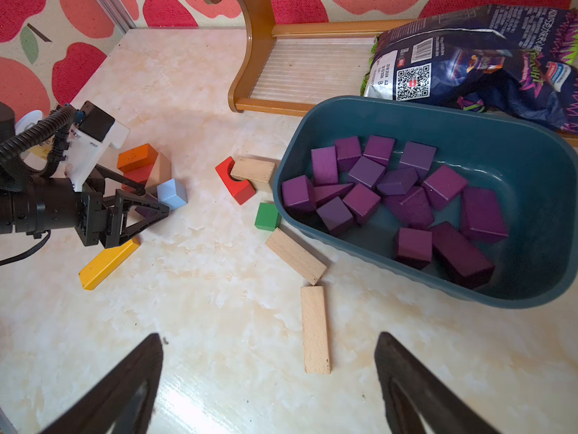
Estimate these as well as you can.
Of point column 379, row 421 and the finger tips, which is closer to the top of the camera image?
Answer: the finger tips
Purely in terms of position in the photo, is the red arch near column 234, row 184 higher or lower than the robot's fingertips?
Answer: higher
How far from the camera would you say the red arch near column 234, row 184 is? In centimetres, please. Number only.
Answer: 32.8
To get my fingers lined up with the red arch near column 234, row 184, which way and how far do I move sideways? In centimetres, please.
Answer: left: 4.5
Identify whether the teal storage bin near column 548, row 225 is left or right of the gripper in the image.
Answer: right
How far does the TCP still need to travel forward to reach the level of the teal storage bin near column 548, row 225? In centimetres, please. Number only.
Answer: 11.7
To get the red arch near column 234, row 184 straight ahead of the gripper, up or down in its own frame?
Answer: down
